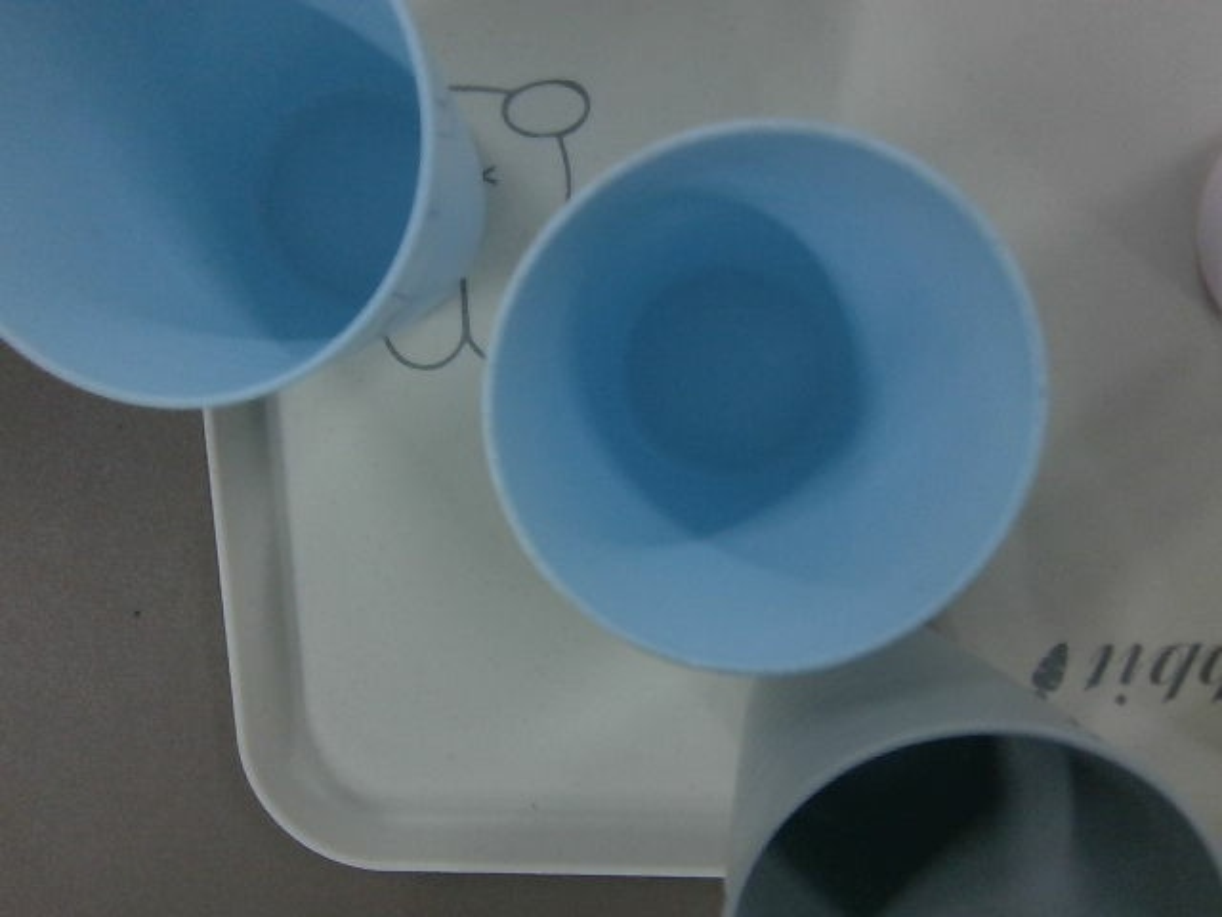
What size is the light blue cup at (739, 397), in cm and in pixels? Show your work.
True span ≈ 7.5 cm
Edge pixels: (487, 397), (1045, 397)
Span in the image = 1045 - 487 = 558 px
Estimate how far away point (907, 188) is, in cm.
12.0
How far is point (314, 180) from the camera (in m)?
0.200
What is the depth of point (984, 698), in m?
0.139
